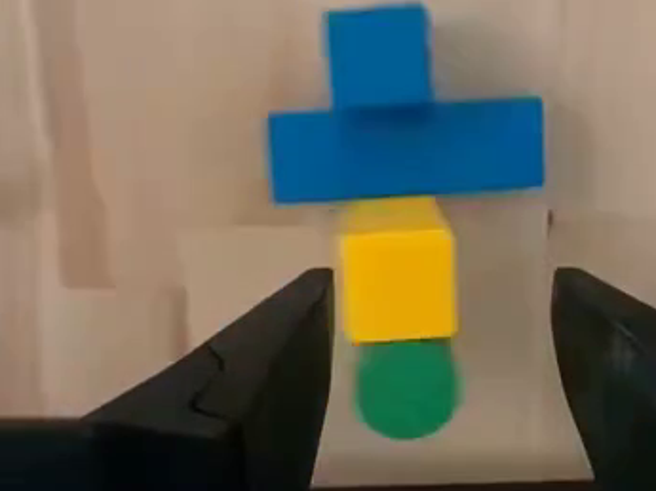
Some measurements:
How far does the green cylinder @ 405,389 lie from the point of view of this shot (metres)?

Somewhere near 0.162 m.

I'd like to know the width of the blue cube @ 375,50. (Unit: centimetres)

3.0 cm, roughly.

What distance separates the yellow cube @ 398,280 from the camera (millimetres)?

Looks like 153 mm.

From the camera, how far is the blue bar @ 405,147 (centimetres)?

It's about 19.8 cm away.

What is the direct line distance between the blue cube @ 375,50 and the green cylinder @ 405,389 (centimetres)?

Close to 9.5 cm.

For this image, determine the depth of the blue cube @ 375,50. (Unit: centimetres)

I'd say 17.9 cm.

